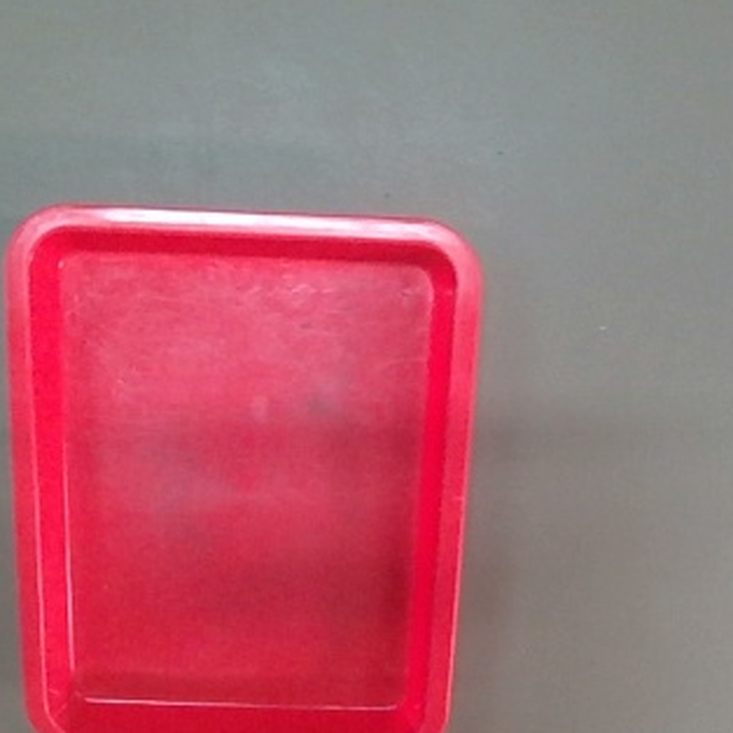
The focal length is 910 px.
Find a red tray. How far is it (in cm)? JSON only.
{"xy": [243, 388], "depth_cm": 54.3}
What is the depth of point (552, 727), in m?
0.604
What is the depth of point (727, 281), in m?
0.534
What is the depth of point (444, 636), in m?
0.559
